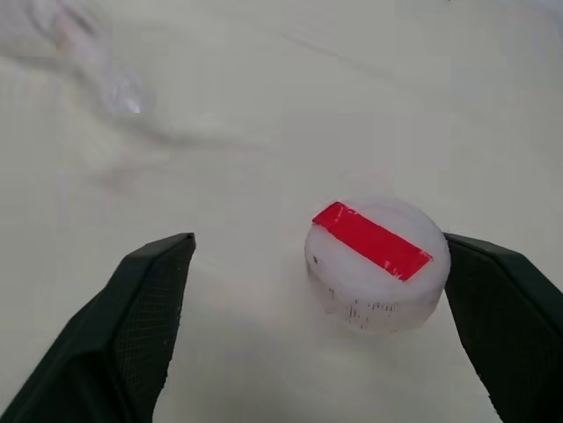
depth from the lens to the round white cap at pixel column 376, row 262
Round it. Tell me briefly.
8 cm.

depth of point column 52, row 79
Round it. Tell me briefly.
17 cm.

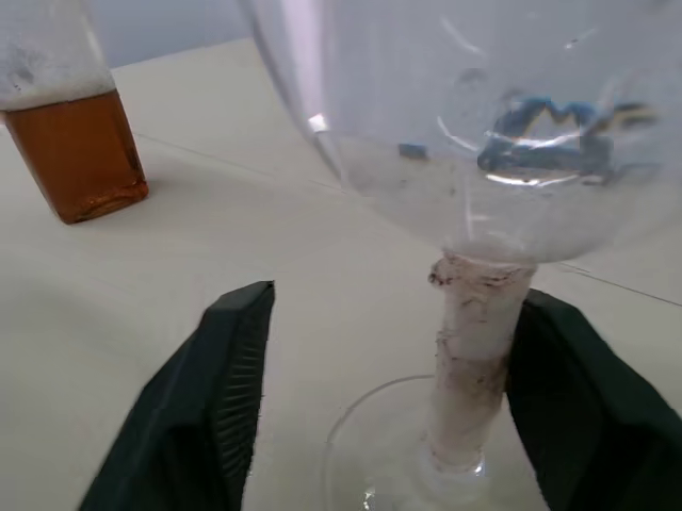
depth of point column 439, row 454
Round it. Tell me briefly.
10 cm.

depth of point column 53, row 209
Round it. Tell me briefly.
25 cm.

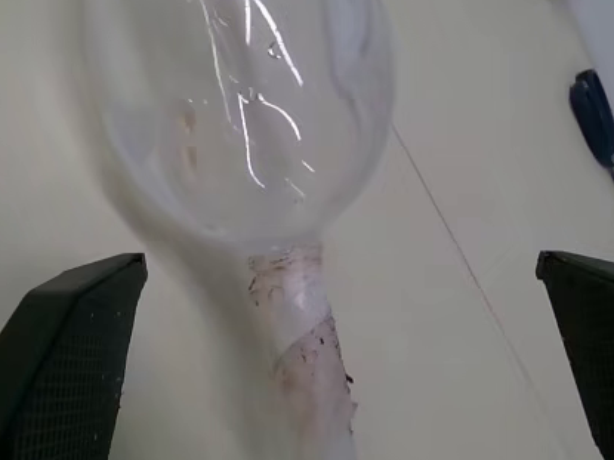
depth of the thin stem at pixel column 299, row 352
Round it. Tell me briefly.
14 cm.

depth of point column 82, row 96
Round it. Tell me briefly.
15 cm.

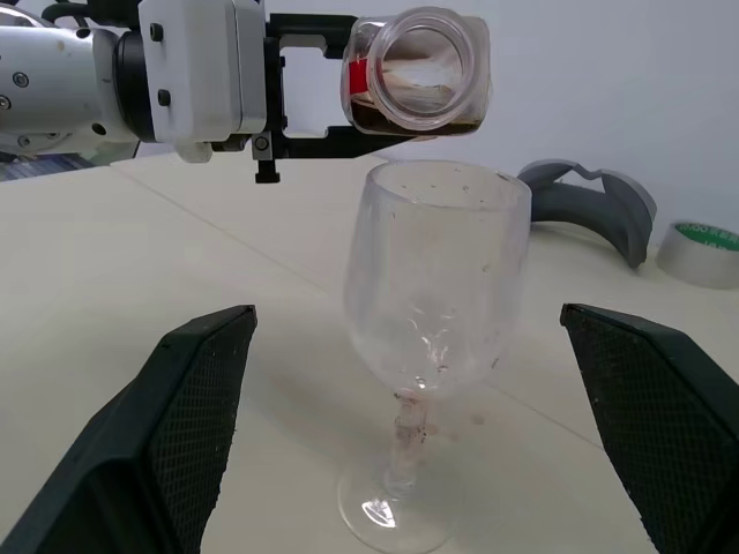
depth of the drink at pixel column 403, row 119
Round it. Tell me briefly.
15 cm.

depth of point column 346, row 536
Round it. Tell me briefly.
22 cm.

